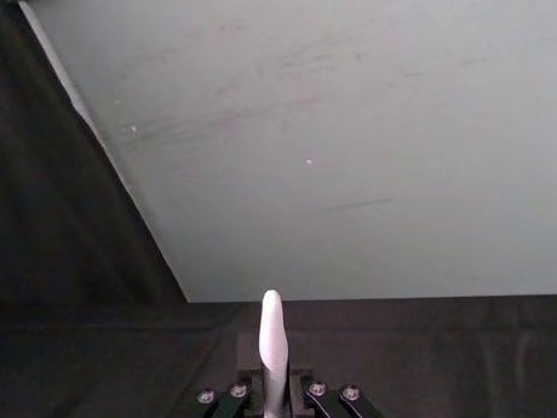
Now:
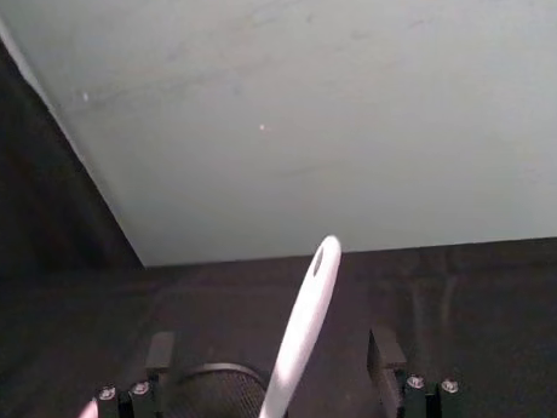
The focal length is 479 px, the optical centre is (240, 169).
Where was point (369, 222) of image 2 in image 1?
[419, 259]
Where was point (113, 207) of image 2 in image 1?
[157, 236]
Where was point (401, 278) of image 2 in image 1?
[468, 329]
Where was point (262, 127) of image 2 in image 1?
[309, 162]
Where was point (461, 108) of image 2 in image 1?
[518, 146]
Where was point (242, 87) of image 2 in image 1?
[291, 122]
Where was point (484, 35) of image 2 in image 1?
[543, 74]
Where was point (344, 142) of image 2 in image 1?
[393, 178]
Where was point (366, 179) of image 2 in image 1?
[416, 216]
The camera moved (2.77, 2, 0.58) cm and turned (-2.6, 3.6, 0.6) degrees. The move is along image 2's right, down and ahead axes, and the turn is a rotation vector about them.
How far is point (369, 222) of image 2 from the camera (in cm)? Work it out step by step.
Match in image 1: (419, 259)
Lens distortion: small
Without the rotation = (419, 259) rotated by (2.6, -3.6, -0.6) degrees = (385, 233)
Shift in x = 385 - 369 = 16 px
Pixels from centre = 385 - 240 = 145 px
Depth = (focal length * move right - pixels from centre * move ahead) / shift = (479 * 2.77 - 145 * 0.58) / 16 = (1326.83 - 84.1) / 16 = 1242.73 / 16 = 77.7 cm
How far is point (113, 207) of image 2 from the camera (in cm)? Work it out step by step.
Match in image 1: (157, 236)
Lens distortion: small
Without the rotation = (157, 236) rotated by (2.6, -3.6, -0.6) degrees = (127, 216)
Shift in x = 127 - 113 = 14 px
Pixels from centre = 127 - 240 = -113 px
Depth = (focal length * move right - pixels from centre * move ahead) / shift = (479 * 2.77 - (-113) * 0.58) / 14 = (1326.83 - (-65.54)) / 14 = 1392.37 / 14 = 99.5 cm
